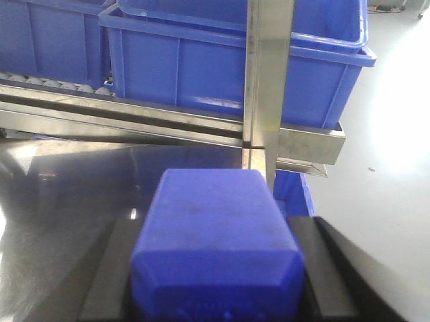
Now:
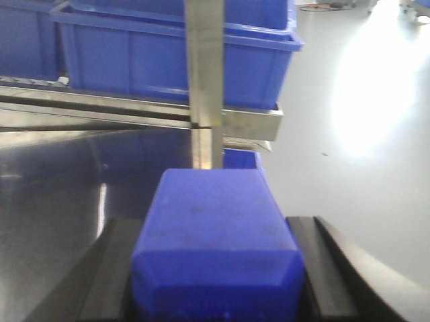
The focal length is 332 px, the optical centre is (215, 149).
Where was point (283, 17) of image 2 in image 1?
[356, 27]
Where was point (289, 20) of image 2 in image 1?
[361, 30]
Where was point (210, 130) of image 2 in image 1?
[264, 151]
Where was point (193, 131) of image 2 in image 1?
[244, 150]
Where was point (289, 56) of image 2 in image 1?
[359, 72]
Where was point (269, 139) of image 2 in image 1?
[327, 162]
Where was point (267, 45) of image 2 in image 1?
[336, 59]
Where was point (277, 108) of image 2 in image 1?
[339, 128]
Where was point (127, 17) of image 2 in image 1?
[182, 23]
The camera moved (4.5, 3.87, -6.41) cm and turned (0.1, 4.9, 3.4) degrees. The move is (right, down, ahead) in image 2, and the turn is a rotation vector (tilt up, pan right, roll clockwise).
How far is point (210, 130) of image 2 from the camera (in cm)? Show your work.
In image 1: (264, 151)
Lens distortion: small
Corrected for the turn = (264, 151) rotated by (-0.1, -4.9, -3.4) degrees = (235, 150)
Parallax in x = 235 - 210 = 25 px
Pixels from centre = 235 - 215 = 20 px
Depth = (focal length * move right - pixels from centre * move ahead) / parallax = (332 * 4.5 - 20 * (-6.41)) / 25 = (1494 - (-128.2)) / 25 = 1622.2 / 25 = 64.9 cm
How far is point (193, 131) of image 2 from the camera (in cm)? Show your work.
In image 1: (244, 150)
Lens distortion: small
Corrected for the turn = (244, 150) rotated by (-0.1, -4.9, -3.4) degrees = (216, 150)
Parallax in x = 216 - 193 = 23 px
Pixels from centre = 216 - 215 = 1 px
Depth = (focal length * move right - pixels from centre * move ahead) / parallax = (332 * 4.5 - 1 * (-6.41)) / 23 = (1494 - (-6.41)) / 23 = 1500.41 / 23 = 65.2 cm
